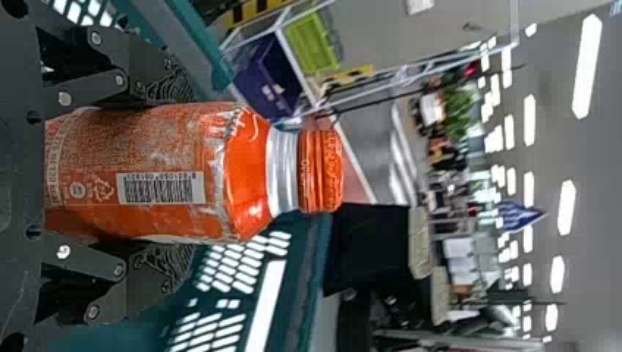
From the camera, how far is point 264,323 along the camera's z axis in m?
0.420

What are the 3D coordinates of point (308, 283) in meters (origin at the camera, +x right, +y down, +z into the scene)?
(-0.003, 0.148, 0.429)

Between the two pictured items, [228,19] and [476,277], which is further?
[476,277]

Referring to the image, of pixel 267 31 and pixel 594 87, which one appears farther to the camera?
pixel 594 87

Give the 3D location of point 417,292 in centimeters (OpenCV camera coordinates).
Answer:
(91.6, 101.8, 273.1)

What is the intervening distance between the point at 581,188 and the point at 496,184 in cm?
146.8

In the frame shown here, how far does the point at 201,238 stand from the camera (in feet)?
0.456

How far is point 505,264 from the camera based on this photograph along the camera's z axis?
4.860 metres

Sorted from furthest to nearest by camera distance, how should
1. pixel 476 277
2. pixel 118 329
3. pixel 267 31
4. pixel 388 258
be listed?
pixel 476 277, pixel 388 258, pixel 267 31, pixel 118 329

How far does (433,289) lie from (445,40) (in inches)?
78.34

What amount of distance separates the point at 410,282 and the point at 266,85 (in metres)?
1.921

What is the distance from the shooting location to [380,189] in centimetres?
501.1

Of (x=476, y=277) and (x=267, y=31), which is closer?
(x=267, y=31)

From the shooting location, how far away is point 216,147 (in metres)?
0.127

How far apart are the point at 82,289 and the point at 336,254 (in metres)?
2.720

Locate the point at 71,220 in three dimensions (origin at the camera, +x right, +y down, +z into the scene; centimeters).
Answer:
(-11.0, 2.1, 14.4)

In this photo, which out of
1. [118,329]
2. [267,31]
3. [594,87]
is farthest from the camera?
[594,87]

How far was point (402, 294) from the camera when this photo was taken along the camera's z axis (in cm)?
280.6

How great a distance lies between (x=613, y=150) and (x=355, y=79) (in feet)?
9.280

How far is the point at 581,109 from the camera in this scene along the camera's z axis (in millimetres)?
3391

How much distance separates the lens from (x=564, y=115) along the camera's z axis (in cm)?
373.2

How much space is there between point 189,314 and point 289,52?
156.5 cm

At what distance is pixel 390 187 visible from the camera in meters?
5.393
